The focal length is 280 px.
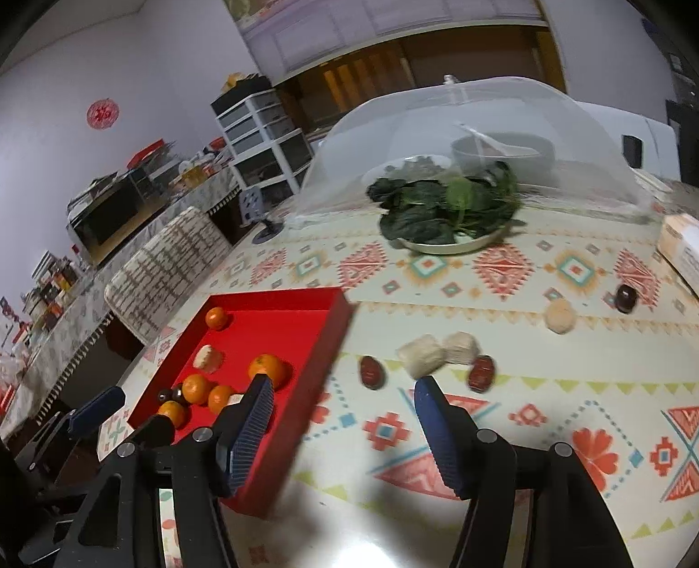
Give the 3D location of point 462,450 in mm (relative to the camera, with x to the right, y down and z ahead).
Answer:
(34, 49, 67)

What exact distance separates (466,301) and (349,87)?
158.5 centimetres

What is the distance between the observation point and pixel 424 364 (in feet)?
0.680

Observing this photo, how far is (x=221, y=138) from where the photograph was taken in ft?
5.375

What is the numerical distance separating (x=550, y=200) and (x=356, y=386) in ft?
1.262

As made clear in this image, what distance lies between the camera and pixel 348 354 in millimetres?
267

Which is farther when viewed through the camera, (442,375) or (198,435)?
(442,375)

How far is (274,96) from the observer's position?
1313 mm

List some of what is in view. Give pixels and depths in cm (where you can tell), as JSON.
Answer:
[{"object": "red tray", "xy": [338, 307], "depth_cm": 28.4}, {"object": "dark date", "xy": [626, 298]}]

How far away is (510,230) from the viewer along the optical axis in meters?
0.328

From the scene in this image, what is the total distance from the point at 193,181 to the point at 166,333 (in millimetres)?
1262

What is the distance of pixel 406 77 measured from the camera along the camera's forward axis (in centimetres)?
116.0

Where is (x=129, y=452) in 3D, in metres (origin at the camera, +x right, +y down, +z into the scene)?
(-0.070, 0.052, 0.055)

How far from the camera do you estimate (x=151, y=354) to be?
1.335 ft

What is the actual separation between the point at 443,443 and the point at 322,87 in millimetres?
1812

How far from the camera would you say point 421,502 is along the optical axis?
0.141 metres

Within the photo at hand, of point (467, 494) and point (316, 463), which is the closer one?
point (467, 494)

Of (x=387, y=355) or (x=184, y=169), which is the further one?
(x=184, y=169)
